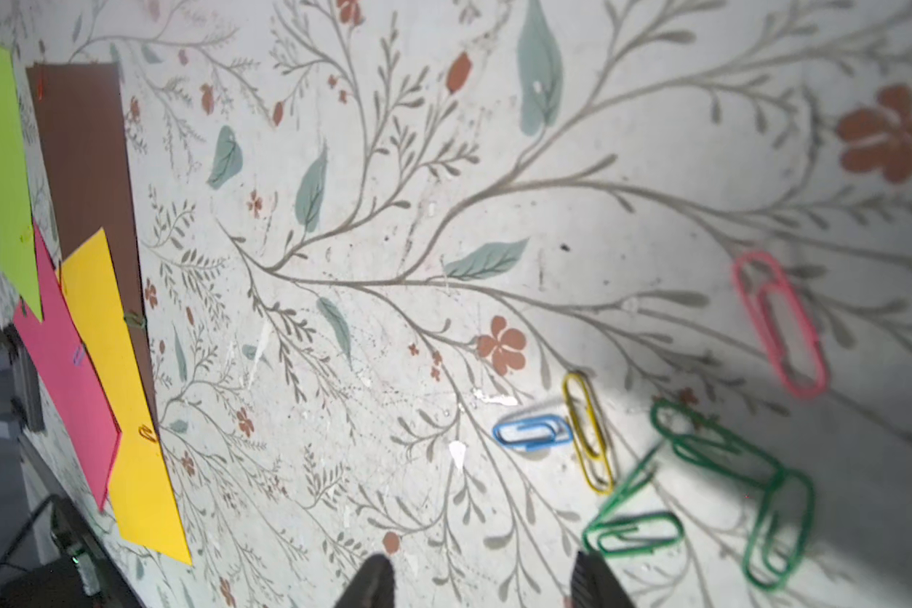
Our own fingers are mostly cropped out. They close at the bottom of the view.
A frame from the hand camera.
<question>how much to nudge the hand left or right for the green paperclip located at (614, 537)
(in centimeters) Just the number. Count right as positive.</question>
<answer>3.1</answer>
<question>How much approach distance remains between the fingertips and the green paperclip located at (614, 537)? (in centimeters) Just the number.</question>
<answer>2.4</answer>
